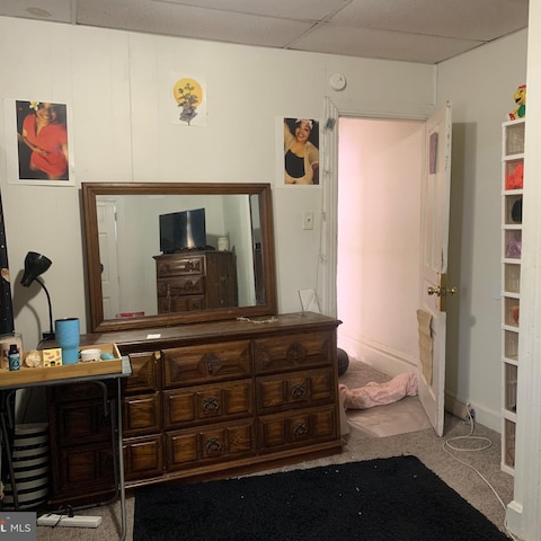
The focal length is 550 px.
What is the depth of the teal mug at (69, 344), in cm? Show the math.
Edge pixels: (67, 318), (69, 364)
Actual size ~ 20.9 cm
Apparent size = sqrt((69 - 67)**2 + (364 - 318)**2) = 46 px
Depth = focal length * actual size / apparent size = 550 * 20.9 / 46 = 249.9 cm
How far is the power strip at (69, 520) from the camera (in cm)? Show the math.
Edge pixels: (36, 519), (101, 522)
Actual size ~ 29.4 cm
Apparent size = sqrt((101 - 36)**2 + (522 - 519)**2) = 65 px
Depth = focal length * actual size / apparent size = 550 * 29.4 / 65 = 248.8 cm
